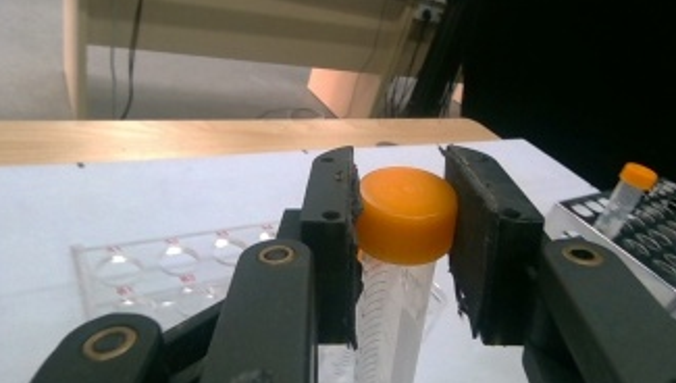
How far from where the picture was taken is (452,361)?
0.954 feet

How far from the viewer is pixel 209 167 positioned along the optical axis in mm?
391

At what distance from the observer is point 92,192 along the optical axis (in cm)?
32.5

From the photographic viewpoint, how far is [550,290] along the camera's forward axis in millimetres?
69

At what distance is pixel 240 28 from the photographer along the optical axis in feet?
5.047

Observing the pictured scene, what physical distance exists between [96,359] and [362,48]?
183.5 centimetres

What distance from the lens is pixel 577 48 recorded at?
1.185 meters

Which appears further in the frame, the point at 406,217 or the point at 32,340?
the point at 32,340

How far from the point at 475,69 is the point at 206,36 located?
91.6 cm

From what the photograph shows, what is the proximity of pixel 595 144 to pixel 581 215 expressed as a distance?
0.961 m

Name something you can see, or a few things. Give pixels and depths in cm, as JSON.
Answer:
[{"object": "orange cap", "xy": [406, 213], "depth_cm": 9.6}]

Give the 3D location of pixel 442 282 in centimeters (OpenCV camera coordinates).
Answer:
(8.1, 7.1, 35.2)

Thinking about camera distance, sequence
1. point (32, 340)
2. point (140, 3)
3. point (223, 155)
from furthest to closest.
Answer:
point (140, 3) > point (223, 155) > point (32, 340)

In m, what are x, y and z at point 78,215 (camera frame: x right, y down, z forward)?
(-0.171, 0.016, 0.303)

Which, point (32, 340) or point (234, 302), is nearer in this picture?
point (234, 302)

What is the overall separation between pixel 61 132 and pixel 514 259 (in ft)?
1.413

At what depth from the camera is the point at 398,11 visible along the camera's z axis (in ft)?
5.766

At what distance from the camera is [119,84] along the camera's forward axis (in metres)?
1.705
